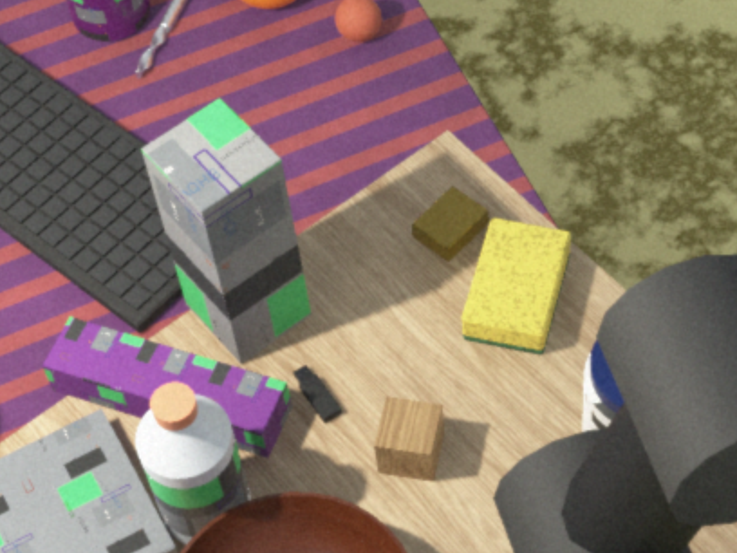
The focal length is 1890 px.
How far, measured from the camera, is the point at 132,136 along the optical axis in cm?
156.9

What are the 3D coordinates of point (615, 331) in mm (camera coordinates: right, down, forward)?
(133, 30, 1011)

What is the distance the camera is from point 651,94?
249.2cm

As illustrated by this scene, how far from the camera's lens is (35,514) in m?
1.37

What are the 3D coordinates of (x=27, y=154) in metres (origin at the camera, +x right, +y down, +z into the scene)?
(-0.280, -0.100, 1.562)

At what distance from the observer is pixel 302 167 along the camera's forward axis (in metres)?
1.55

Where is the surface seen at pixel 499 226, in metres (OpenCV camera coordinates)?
(0.102, -0.039, 1.468)

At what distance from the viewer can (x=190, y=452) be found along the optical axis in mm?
1276

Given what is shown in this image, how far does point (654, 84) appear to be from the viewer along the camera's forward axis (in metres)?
2.50

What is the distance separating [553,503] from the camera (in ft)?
3.62

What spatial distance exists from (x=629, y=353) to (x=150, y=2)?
798 millimetres

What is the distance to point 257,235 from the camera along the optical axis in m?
1.35

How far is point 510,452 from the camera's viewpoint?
1.39m
